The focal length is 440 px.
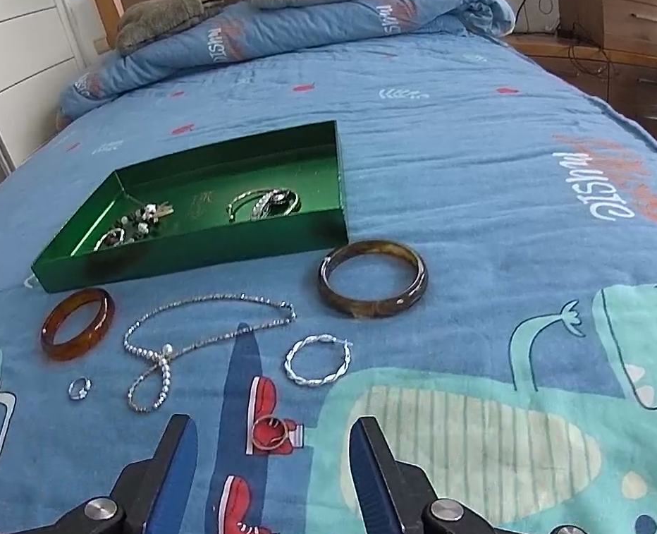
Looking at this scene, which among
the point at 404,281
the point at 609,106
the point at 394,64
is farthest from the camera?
the point at 394,64

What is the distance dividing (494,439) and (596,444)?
2.27 inches

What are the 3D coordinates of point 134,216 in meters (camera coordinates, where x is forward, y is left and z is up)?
(0.437, 0.209, 0.059)

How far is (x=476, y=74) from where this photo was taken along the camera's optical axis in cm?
76.5

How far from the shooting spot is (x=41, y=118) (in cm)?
146.4

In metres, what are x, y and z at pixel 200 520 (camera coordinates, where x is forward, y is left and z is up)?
(0.182, 0.061, -0.125)

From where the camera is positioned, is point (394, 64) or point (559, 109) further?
point (394, 64)

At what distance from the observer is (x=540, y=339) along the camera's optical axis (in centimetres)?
23.5

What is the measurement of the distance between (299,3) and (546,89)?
2.820 ft

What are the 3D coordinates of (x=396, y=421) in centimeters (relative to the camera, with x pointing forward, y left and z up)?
(21.4, -3.7, -7.9)

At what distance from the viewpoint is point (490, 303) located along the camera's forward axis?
26.5cm

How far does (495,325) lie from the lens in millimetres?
250

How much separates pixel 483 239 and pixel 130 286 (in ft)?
0.960

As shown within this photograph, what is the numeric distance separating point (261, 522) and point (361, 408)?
0.080 metres

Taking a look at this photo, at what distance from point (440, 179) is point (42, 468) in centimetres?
41.2

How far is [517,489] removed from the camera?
17.2 cm

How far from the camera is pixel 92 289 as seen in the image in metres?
0.338

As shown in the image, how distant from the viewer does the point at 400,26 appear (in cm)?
119.1

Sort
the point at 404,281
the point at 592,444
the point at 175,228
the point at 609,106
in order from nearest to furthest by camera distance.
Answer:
1. the point at 592,444
2. the point at 404,281
3. the point at 175,228
4. the point at 609,106

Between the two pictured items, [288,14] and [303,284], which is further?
[288,14]

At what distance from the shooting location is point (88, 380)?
0.870ft

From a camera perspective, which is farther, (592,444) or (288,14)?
(288,14)

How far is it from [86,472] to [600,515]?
0.929 feet
